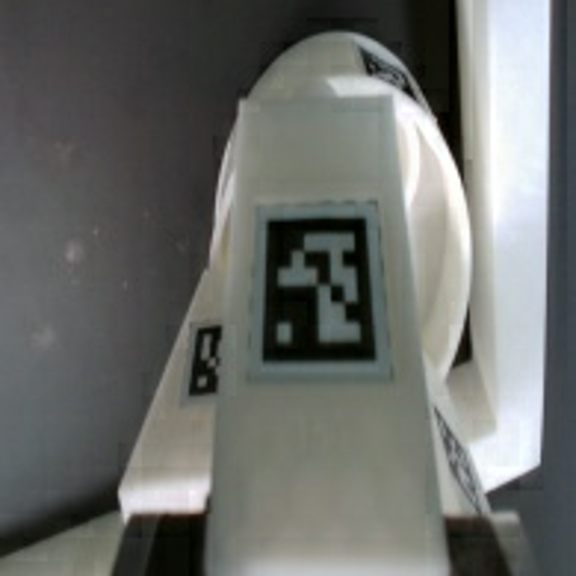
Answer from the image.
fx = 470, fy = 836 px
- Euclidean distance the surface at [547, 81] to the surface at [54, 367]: 21.5 cm
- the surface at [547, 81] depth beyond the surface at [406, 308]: 7.8 cm
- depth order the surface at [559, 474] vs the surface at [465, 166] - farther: the surface at [559, 474]
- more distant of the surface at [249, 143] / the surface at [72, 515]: the surface at [72, 515]
